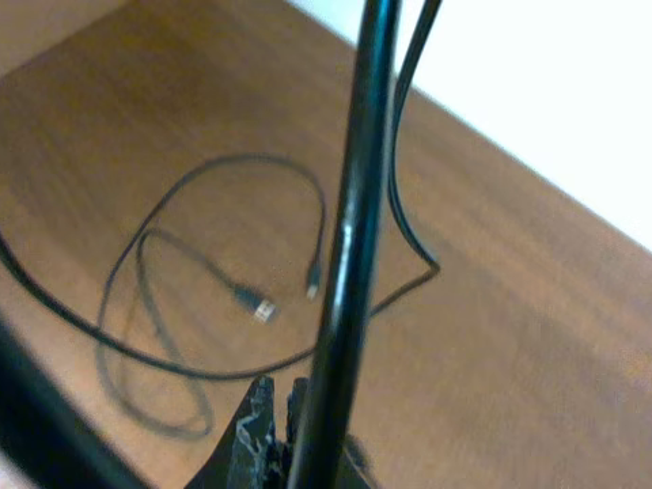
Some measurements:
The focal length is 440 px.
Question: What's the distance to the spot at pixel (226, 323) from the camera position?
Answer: It's 39.7 cm away.

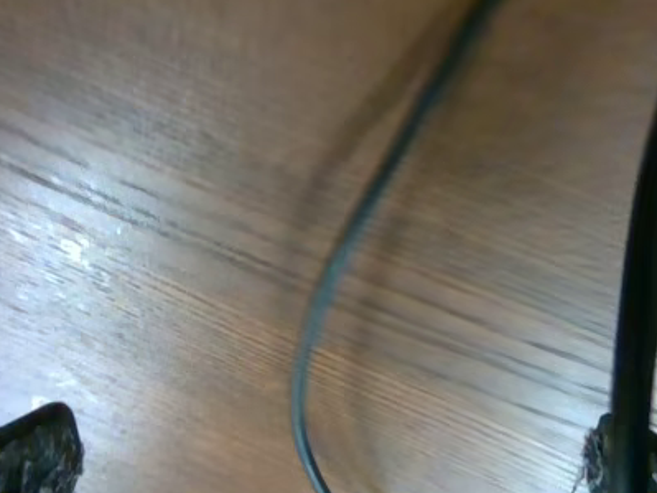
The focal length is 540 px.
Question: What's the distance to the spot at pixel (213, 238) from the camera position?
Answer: It's 14.9 cm away.

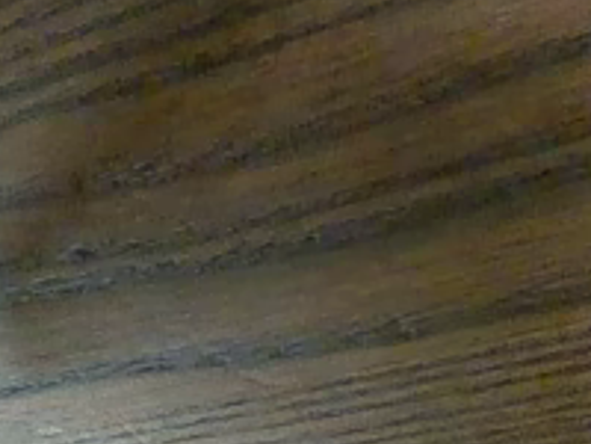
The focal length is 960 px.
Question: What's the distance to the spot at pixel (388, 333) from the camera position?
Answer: It's 9.0 cm away.

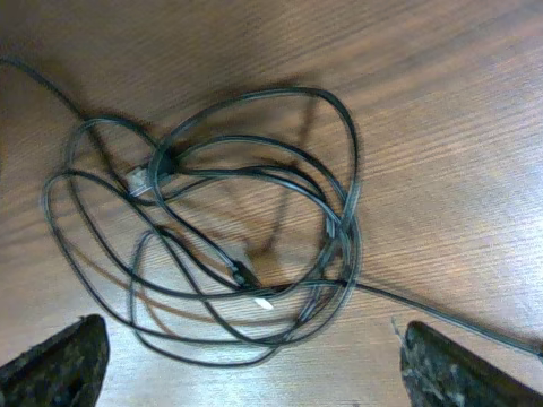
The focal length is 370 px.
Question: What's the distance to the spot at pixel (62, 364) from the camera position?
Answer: It's 7.2 cm away.

